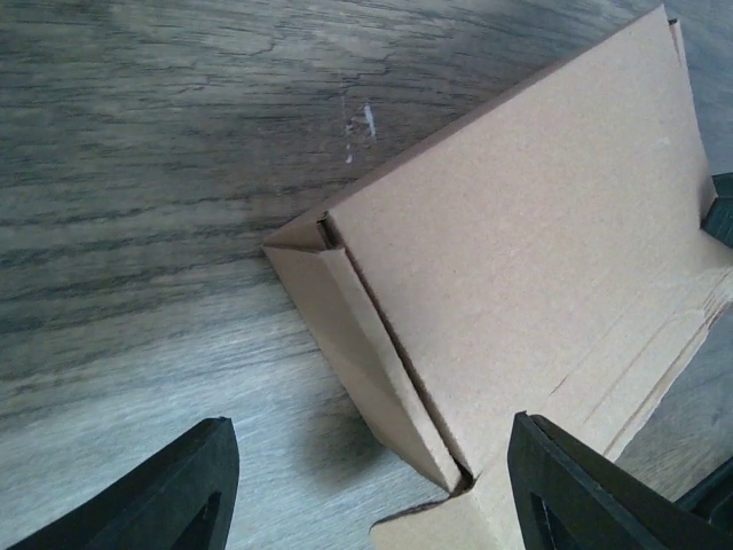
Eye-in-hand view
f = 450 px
line length point (446, 353) to point (672, 274) (centimeters): 12
point (233, 254) depth from viewpoint (centimeters): 15
point (446, 353) depth estimate (centimeters): 13
